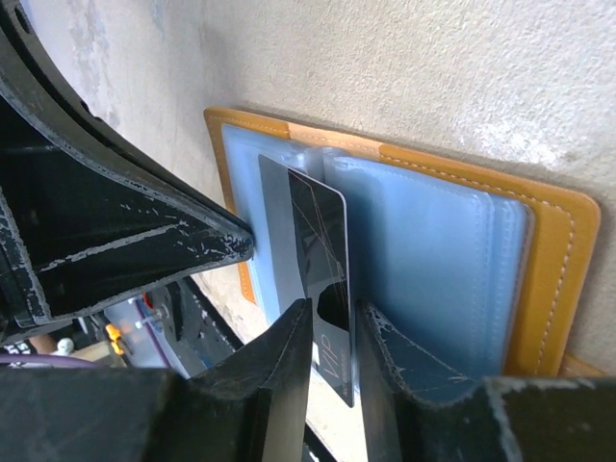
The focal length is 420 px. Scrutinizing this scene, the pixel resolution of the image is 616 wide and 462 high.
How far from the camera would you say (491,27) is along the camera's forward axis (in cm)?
8.6

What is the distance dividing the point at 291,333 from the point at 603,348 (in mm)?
71

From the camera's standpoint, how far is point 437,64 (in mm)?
99

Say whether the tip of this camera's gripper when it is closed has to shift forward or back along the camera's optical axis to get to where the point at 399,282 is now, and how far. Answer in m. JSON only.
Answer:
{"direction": "back", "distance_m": 0.028}

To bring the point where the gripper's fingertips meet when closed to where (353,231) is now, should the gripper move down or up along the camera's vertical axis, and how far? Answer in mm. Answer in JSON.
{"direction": "up", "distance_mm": 28}

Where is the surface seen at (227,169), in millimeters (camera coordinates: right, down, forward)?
(-36, -28, 193)

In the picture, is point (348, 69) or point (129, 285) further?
point (129, 285)

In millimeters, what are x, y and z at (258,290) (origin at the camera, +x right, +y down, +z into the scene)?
(-24, 29, 209)

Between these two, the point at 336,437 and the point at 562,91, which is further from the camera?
the point at 336,437

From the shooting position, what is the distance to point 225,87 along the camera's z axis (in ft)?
0.604

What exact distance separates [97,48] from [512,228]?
32.8 centimetres

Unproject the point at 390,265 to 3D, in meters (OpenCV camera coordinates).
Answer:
(0.024, 0.010, 0.121)

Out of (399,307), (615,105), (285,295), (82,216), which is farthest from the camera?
(285,295)

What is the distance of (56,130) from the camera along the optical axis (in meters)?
0.127

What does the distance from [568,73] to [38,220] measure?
6.21 inches

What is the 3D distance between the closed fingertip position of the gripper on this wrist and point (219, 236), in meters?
0.059

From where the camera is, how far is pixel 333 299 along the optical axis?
5.60 inches

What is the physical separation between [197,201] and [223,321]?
154 mm

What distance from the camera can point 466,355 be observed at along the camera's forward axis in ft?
0.350

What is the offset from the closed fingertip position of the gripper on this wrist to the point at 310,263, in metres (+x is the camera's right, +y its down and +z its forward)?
(-0.008, -0.017, 0.001)

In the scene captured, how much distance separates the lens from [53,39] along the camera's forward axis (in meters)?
0.423

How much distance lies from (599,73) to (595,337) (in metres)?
0.056

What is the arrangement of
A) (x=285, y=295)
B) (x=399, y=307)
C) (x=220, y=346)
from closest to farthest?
(x=399, y=307), (x=285, y=295), (x=220, y=346)

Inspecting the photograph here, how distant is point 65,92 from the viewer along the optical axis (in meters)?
0.150

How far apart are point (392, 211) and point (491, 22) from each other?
0.051 meters

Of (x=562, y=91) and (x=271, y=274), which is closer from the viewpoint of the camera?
(x=562, y=91)

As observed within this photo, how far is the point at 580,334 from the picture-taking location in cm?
9.1
